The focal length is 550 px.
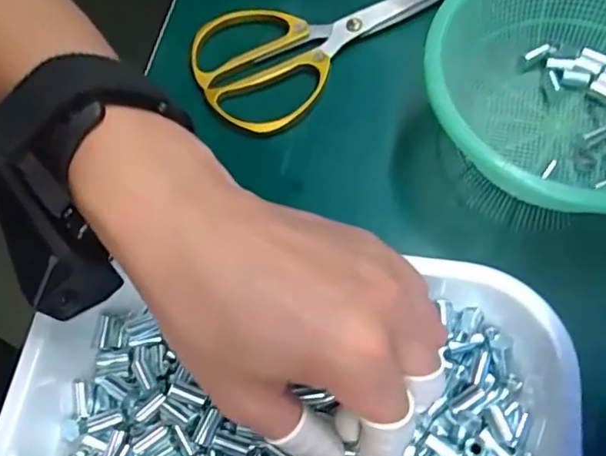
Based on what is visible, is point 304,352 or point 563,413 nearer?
point 304,352

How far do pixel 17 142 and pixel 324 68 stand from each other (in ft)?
0.68

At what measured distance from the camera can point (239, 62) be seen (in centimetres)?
37.0

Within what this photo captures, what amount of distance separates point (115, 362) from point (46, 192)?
0.10 m

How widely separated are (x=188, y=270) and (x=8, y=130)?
8.0cm

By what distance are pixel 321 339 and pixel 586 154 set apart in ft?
0.75

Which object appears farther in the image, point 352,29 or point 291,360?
point 352,29

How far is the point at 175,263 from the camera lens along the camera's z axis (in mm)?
179

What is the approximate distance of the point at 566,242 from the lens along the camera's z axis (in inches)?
12.43

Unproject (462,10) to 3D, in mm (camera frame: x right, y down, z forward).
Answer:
(88, -117, 319)

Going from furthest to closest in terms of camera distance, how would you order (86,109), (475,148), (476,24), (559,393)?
(476,24), (475,148), (559,393), (86,109)

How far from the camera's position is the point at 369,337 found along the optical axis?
0.563 feet

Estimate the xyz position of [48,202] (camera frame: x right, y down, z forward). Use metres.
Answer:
(-0.096, -0.008, 0.216)

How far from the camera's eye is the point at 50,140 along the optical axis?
19.6cm

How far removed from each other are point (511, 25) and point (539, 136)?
0.232ft

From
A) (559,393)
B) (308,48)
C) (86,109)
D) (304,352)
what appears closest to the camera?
(304,352)

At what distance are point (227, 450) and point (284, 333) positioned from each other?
105 mm

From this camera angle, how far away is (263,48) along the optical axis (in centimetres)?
37.1

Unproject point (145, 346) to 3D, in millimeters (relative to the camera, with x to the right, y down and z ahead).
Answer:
(-80, 61, 279)

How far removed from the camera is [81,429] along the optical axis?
0.837 ft

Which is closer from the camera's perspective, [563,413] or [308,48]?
[563,413]

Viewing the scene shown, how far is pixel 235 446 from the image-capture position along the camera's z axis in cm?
24.4

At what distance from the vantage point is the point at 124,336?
0.918 feet
